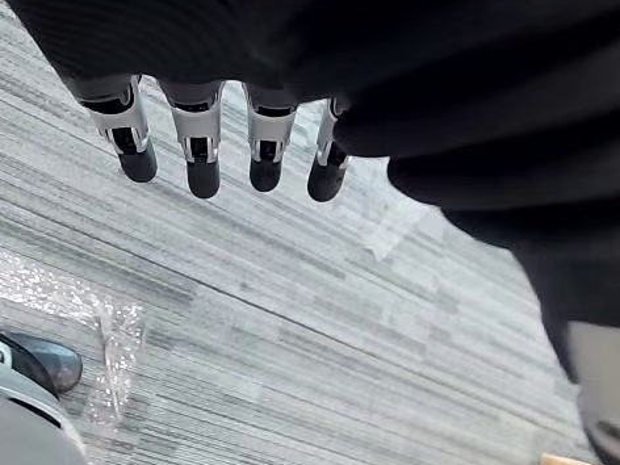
**Question:** depth of pixel column 19, row 262
**Answer:** 19.5 inches

**Question:** depth of pixel column 241, row 206
**Answer:** 25.8 inches

**Question:** depth of pixel column 569, row 334
**Answer:** 3.1 inches

**Question:** depth of pixel column 120, row 137
**Answer:** 5.6 inches

**Question:** depth of pixel column 238, row 45
**Answer:** 2.9 inches

**Question:** depth of pixel column 260, row 118
**Answer:** 5.8 inches

